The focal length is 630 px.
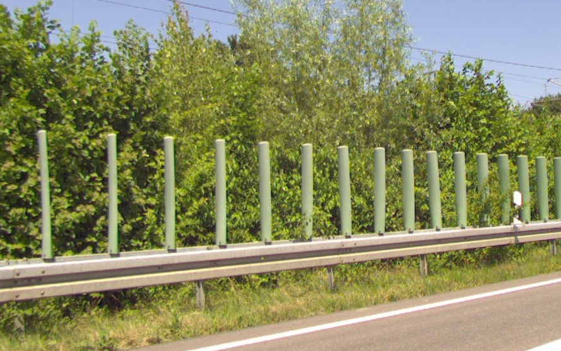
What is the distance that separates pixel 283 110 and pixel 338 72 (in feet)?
5.05

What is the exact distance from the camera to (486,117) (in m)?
14.3

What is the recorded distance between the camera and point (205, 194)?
10725 mm

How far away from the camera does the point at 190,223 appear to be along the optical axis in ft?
30.6

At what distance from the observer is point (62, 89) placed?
28.5 ft

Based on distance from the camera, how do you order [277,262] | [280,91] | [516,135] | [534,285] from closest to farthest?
[277,262]
[534,285]
[280,91]
[516,135]

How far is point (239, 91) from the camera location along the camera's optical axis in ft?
36.6

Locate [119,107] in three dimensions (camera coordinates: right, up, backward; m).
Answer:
(-2.29, 0.93, -9.11)

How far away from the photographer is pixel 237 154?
11.3 meters

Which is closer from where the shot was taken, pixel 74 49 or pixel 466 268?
pixel 74 49

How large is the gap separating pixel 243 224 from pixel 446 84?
22.9ft

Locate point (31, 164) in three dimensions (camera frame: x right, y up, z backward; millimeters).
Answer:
(-3119, 136, -8019)

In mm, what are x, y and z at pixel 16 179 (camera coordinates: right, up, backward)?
(-3334, -53, -8080)

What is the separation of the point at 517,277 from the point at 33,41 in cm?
794

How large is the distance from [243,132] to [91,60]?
2.84 m

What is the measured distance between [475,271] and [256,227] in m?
3.58

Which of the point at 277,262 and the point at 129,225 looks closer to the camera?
the point at 277,262

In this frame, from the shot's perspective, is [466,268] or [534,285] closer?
[534,285]

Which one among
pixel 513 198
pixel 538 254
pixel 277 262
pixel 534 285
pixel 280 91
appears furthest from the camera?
pixel 280 91

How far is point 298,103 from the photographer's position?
13.3 meters

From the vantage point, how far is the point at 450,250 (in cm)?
1026

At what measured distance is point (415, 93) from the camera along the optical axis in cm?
1451

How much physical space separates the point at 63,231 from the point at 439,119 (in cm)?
874
